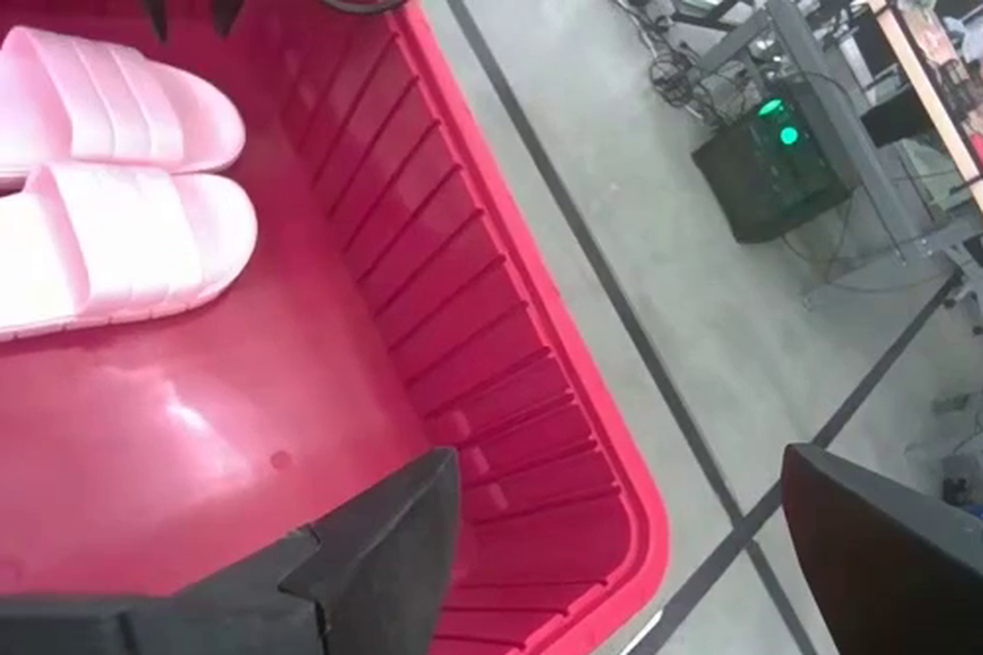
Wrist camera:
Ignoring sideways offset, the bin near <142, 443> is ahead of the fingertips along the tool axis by 27.9 centimeters.
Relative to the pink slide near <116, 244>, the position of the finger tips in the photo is lower.
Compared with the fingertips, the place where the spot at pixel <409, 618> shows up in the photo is lower.
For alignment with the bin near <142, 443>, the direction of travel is left.
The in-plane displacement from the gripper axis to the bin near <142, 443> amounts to 29.1 centimeters left and 14.6 centimeters down.
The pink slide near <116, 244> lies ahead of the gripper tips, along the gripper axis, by 30.2 centimeters.
